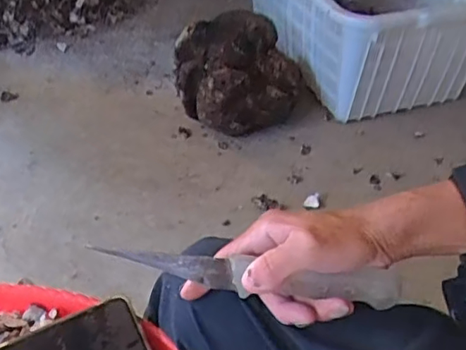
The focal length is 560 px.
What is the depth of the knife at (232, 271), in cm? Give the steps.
Edges: (85, 247), (395, 275)
Physical span across the view ≈ 21.9 cm
Span in pixels = √((395 − 85)² + (275 − 247)²) = 311 px
Depth = focal length × physical span / span in pixels = 560 × 21.9 / 311 = 39.4 cm
